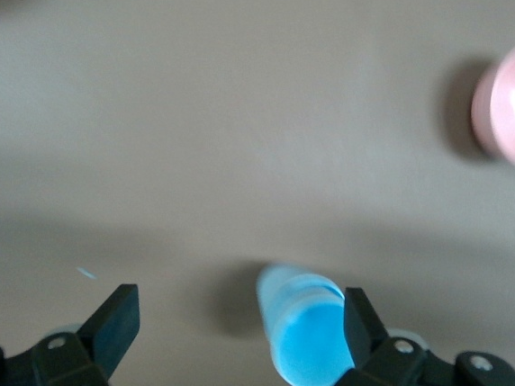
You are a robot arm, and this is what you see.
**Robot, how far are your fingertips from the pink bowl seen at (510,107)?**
17.2 inches

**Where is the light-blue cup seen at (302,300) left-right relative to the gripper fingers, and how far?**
1.6 inches to the right

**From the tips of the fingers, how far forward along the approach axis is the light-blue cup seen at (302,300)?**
4.7 inches

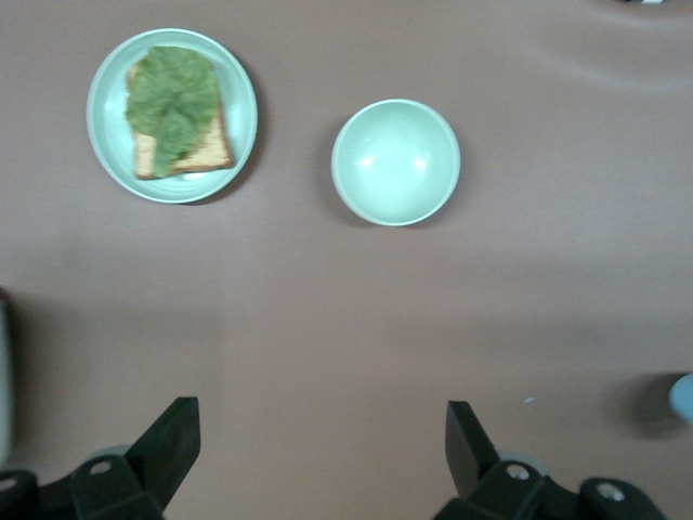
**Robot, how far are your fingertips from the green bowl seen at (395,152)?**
15.2 inches

